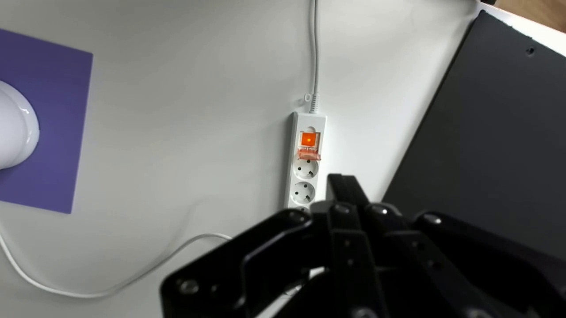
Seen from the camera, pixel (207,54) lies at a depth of 48.8 cm.
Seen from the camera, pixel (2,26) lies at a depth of 44.8 cm.
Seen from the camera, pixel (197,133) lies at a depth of 51.6 cm.
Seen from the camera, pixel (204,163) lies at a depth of 53.0 cm.
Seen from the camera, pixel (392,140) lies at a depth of 55.6 cm.
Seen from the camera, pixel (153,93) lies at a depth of 49.3 cm.
